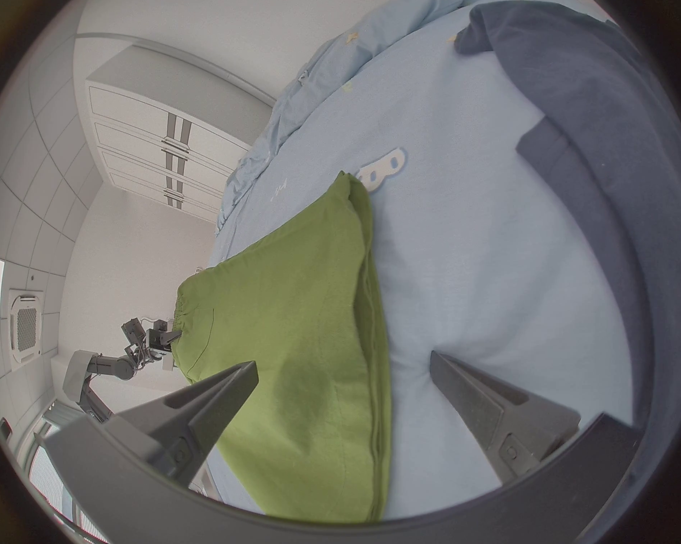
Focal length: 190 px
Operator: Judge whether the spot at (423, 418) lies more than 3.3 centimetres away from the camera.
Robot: Yep.
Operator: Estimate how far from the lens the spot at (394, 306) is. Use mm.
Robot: 93 millimetres.
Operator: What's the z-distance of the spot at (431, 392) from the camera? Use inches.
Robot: Looks like 2.6 inches.
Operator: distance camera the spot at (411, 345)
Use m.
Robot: Depth: 0.081 metres.
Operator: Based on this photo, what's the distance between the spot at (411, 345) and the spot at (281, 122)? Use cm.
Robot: Just about 56.0 centimetres.
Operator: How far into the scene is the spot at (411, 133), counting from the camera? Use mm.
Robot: About 114 millimetres.
